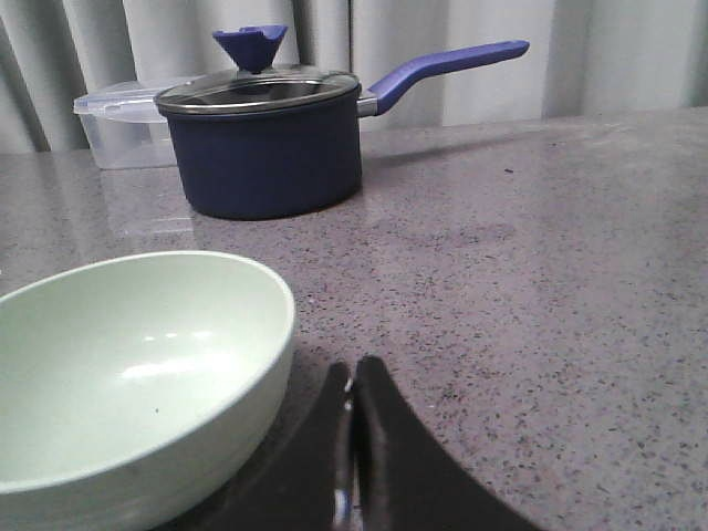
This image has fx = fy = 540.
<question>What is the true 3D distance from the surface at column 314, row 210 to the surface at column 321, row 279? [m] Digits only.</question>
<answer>0.118</answer>
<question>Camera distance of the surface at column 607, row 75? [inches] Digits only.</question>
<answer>24.9</answer>
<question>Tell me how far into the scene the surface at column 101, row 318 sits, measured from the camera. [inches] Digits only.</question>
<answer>9.9</answer>
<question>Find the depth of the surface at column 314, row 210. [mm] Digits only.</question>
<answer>443</answer>
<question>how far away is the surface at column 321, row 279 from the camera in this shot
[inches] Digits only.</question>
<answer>13.3</answer>
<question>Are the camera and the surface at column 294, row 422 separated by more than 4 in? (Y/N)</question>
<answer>Y.</answer>
